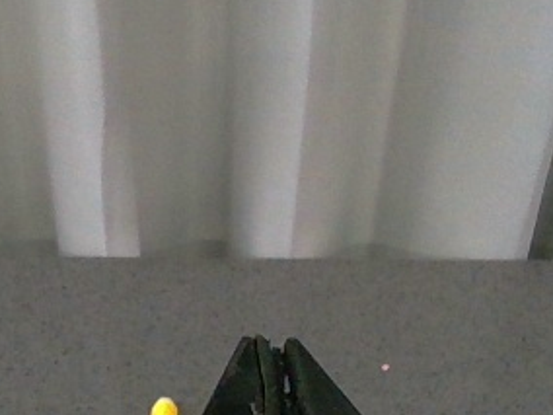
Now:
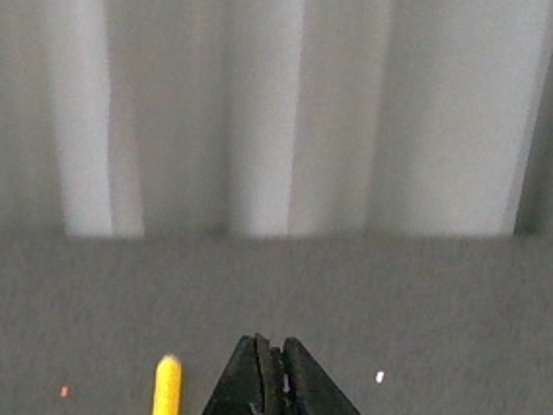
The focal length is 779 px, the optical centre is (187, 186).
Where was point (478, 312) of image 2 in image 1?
[492, 346]
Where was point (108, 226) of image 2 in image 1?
[102, 247]
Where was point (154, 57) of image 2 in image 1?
[152, 70]
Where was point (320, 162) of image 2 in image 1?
[326, 181]
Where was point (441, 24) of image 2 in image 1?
[457, 38]
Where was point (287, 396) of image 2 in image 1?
on the gripper
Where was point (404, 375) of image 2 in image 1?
out of view
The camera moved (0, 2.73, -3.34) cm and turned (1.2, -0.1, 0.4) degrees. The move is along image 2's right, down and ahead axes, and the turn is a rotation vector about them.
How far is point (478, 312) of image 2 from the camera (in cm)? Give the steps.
In image 1: (492, 346)
Lens distortion: small
Corrected for the turn = (492, 346) rotated by (-1.2, 0.1, -0.4) degrees = (496, 361)
Shift in y = 361 - 312 = 49 px
Pixels from centre = 361 - 186 = 175 px
Depth = (focal length · move down - pixels from centre · move ahead) / shift = (779 · 2.73 - 175 · (-3.34)) / 49 = (2126.67 - (-584.5)) / 49 = 2711.17 / 49 = 55.3 cm
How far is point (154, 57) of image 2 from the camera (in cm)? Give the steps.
In image 1: (152, 70)
Lens distortion: small
Corrected for the turn = (152, 70) rotated by (-1.2, 0.1, -0.4) degrees = (153, 87)
Shift in y = 87 - 57 = 30 px
Pixels from centre = 87 - 186 = -99 px
Depth = (focal length · move down - pixels from centre · move ahead) / shift = (779 · 2.73 - (-99) · (-3.34)) / 30 = (2126.67 - 330.66) / 30 = 1796.01 / 30 = 59.9 cm
